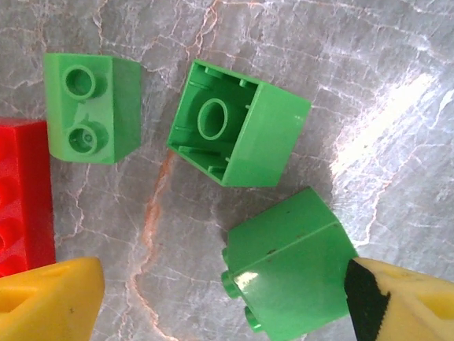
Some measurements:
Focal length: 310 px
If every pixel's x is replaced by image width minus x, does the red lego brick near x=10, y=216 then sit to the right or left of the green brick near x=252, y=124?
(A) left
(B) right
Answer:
B
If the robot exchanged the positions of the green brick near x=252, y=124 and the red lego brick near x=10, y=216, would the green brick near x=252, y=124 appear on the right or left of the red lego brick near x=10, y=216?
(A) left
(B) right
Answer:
A
